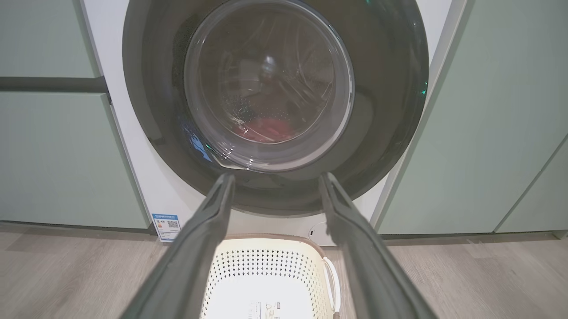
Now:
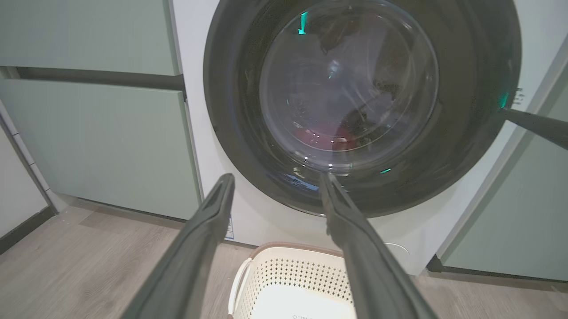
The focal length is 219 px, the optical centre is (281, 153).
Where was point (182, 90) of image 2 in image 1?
[105, 92]
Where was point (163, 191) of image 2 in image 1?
[99, 201]
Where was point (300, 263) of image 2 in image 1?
[250, 252]
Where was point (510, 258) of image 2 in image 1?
[428, 220]
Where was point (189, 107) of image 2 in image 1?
[114, 109]
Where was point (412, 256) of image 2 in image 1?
hidden
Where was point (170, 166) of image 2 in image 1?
[103, 174]
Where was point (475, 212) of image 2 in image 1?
[394, 184]
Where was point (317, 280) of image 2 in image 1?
[268, 265]
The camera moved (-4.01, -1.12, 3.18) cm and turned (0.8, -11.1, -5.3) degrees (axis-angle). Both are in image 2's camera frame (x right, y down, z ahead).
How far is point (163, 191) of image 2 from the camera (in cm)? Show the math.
In image 1: (99, 201)
Lens distortion: small
With the camera's turn undone = (99, 201) rotated by (-0.8, 11.1, 5.3) degrees = (158, 185)
Shift in y = 185 - 191 = -6 px, too small to triangulate
Depth: about 60.9 cm
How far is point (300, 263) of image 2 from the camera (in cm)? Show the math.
In image 1: (250, 252)
Lens distortion: small
With the camera's turn undone = (250, 252) rotated by (-0.8, 11.1, 5.3) degrees = (283, 253)
Shift in x = 283 - 300 = -17 px
Pixels from centre = 283 - 281 = 2 px
Depth = (focal length * move right - pixels from centre * move ahead) / shift = (219 * (-4.01) - 2 * 3.18) / (-17) = (-878.19 - 6.36) / (-17) = -884.55 / (-17) = 52.0 cm
